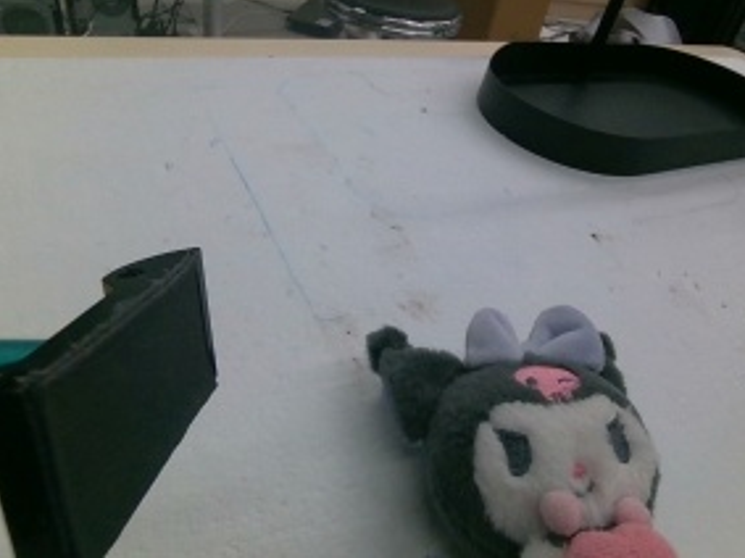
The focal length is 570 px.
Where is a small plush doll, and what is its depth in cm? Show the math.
Position in the image: (517, 414)
Edges: (428, 460), (640, 421)
Size in the image = √((640 - 428)² + (460 - 421)²) = 216 px
Physical size ≈ 6.0 cm
Distance = focal length × physical size / size in the image = 570 × 6.0 / 216 = 15.8 cm
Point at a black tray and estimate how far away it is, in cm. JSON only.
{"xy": [617, 109], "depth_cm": 48.3}
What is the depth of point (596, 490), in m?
0.144
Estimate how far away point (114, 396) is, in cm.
6.4
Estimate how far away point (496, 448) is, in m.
0.149
